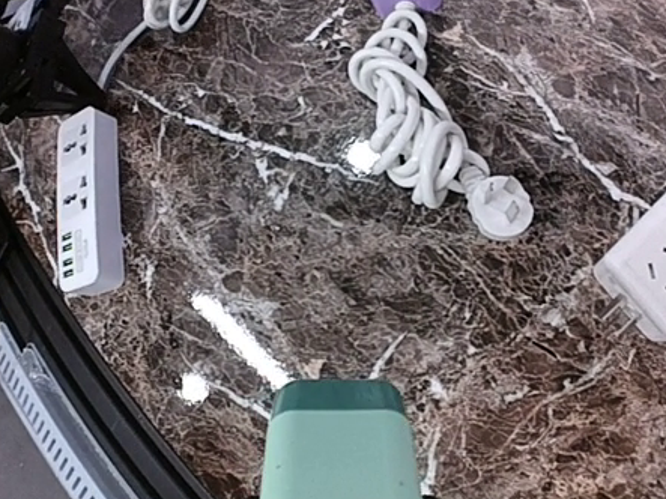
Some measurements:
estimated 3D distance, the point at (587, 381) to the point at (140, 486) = 33.1 cm
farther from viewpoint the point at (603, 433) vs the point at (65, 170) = the point at (65, 170)
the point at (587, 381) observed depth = 26.4 cm
